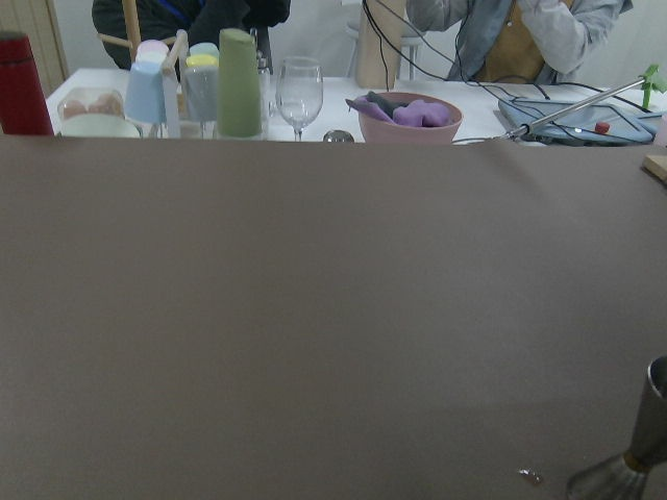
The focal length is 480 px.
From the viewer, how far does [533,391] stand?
378 mm

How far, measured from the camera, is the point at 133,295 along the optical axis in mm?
428

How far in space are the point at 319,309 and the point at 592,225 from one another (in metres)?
0.37

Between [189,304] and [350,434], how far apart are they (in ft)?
0.60

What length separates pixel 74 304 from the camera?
413mm

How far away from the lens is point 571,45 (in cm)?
130.4

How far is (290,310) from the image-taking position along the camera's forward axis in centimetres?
42.9

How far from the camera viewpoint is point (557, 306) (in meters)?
0.46

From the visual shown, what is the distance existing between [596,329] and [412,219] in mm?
223

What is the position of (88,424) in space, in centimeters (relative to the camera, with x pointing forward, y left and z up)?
(32.4, 16.5, -11.5)

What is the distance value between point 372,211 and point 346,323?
193mm

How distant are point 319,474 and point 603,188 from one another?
0.58 m

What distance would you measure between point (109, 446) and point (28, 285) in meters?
0.20

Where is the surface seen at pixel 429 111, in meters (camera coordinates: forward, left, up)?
(0.871, -0.172, 0.253)

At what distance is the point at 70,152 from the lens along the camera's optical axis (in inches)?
24.96

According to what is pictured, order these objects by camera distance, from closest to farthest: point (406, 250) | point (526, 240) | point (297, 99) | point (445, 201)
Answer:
point (406, 250) → point (526, 240) → point (445, 201) → point (297, 99)

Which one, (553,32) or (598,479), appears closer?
(598,479)

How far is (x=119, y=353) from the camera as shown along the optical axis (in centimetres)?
37.5

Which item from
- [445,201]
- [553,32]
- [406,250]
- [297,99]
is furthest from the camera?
[553,32]

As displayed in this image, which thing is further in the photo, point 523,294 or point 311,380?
point 523,294

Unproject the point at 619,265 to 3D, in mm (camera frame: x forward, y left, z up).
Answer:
(527, -311, -14)

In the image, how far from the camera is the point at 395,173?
661 mm

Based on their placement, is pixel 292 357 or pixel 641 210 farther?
pixel 641 210
